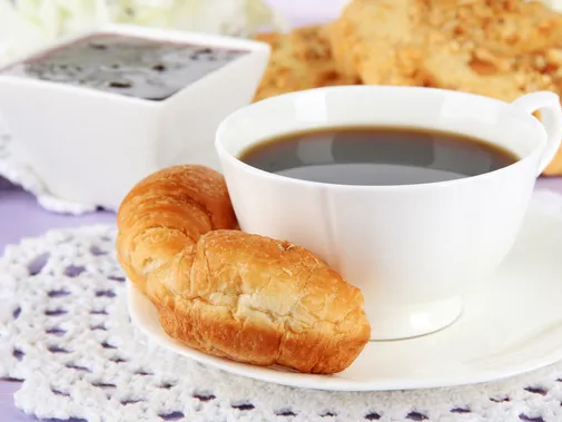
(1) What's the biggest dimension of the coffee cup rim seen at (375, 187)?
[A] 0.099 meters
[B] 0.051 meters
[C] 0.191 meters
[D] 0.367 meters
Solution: A
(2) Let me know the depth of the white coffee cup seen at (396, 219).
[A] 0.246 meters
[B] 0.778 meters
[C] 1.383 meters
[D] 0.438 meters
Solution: D
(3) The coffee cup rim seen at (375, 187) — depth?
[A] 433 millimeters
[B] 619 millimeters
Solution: A
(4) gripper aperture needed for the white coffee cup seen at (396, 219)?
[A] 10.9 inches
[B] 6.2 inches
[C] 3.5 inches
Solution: C
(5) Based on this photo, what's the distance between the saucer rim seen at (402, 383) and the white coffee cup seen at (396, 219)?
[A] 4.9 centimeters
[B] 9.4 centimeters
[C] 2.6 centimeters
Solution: A
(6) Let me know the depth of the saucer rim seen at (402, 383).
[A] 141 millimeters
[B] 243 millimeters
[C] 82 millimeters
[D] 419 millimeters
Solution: D
